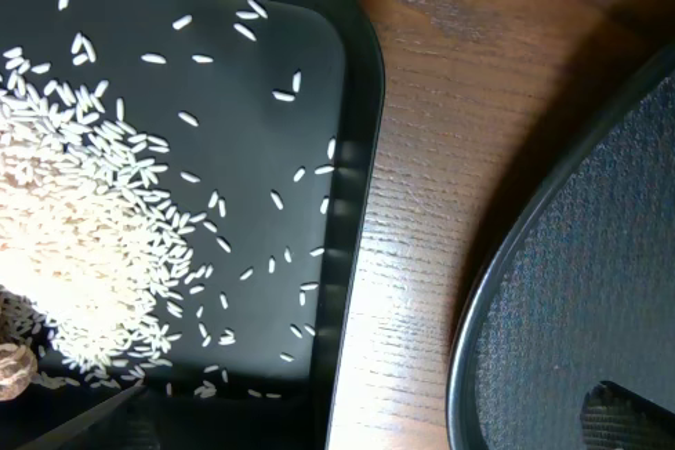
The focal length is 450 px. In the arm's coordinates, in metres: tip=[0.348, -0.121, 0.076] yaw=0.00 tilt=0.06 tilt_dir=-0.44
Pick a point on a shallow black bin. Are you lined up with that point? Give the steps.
Shallow black bin: at (242, 442)
Spot straight below the gripper: (360, 254)
Error right in the picture ≈ -0.052 m
Error up in the picture ≈ -0.089 m
Picture right, in the arm's axes = (cos(yaw), sin(yaw)) = (cos(0.00), sin(0.00)) = (1.000, 0.000)
Picture up, in the arm's axes = (-sin(yaw), cos(yaw)) = (0.000, 1.000)
Move = error right × picture right + error up × picture up = -0.052 × (1.000, 0.000) + (-0.089) × (0.000, 1.000) = (-0.052, -0.089) m
Goal = tip + move = (0.348, -0.121) + (-0.052, -0.089) = (0.296, -0.210) m
Length of the move = √((-0.052)² + (-0.089)²) = 0.103 m
Lined up (within 0.02 m)? 0.103 ≥ 0.02, so no
